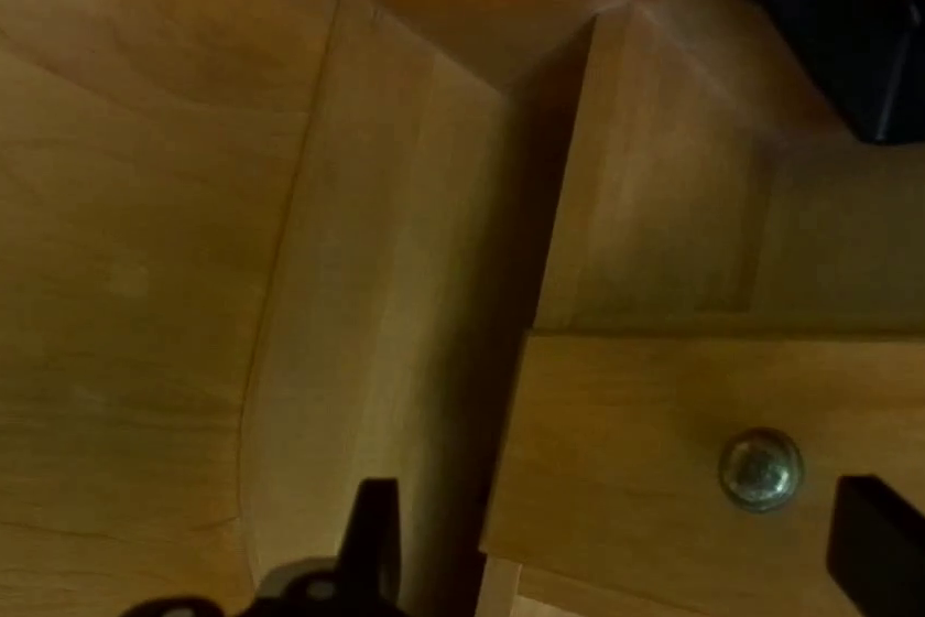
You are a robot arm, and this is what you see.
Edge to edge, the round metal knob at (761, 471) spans 2.0cm.
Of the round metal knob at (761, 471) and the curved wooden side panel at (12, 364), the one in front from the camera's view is the round metal knob.
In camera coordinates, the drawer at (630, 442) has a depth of 24.6cm.
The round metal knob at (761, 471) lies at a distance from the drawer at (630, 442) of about 5.1cm.
